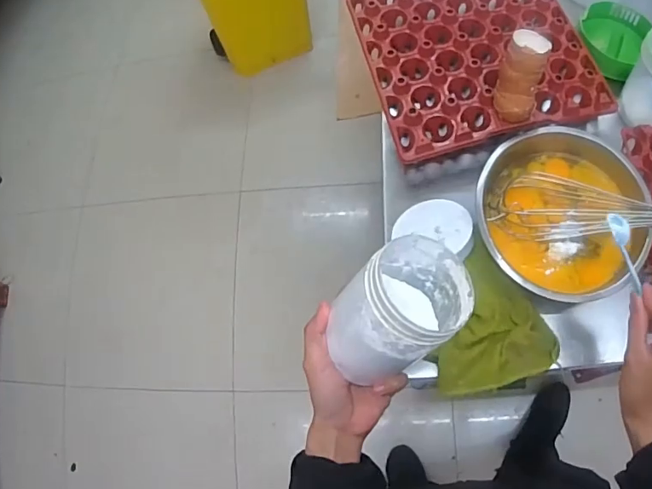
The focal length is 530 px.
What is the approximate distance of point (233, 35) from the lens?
1.59m

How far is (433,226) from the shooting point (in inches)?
22.43

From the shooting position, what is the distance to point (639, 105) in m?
0.59

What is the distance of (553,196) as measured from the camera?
1.862ft

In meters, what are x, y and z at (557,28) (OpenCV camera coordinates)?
(0.305, -0.303, 0.630)

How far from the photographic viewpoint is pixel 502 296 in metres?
0.54

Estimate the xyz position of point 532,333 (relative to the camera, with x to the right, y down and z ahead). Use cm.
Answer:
(21.9, 9.6, 52.7)

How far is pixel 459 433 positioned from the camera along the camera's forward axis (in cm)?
131.7

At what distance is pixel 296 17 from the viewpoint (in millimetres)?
1599

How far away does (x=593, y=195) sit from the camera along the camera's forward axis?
561mm

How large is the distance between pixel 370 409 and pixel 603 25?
63.2cm

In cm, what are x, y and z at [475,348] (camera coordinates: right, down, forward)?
(15.5, 11.0, 53.0)

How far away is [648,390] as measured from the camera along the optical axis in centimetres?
38.4
